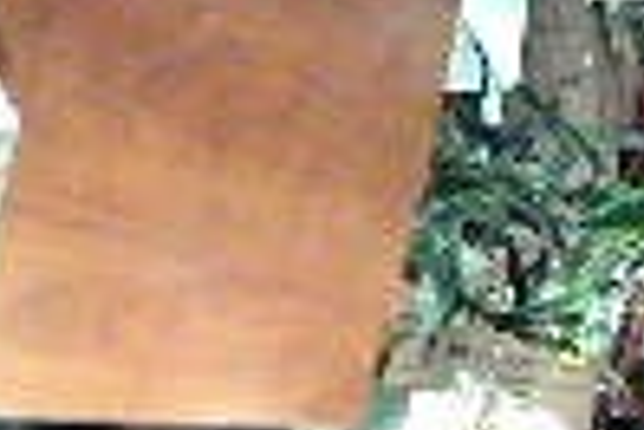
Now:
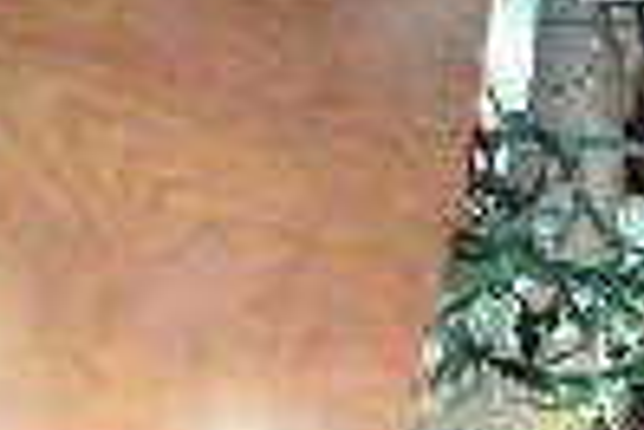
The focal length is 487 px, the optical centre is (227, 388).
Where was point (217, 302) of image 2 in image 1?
[232, 109]
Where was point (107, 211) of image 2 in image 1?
[149, 13]
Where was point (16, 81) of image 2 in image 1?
out of view
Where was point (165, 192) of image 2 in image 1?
[195, 11]
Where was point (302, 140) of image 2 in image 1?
[304, 3]
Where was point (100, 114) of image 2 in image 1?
out of view
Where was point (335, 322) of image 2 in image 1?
[333, 163]
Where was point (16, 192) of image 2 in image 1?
out of view
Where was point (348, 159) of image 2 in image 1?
[342, 28]
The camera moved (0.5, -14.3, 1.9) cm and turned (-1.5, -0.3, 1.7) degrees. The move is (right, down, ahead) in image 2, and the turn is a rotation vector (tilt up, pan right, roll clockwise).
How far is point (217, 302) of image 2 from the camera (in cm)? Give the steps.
Match in image 1: (232, 109)
Lens distortion: too large to triangulate
Estimated depth ≈ 27.0 cm
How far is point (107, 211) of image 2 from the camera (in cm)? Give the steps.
Match in image 1: (149, 13)
Lens distortion: too large to triangulate
Estimated depth ≈ 21.6 cm
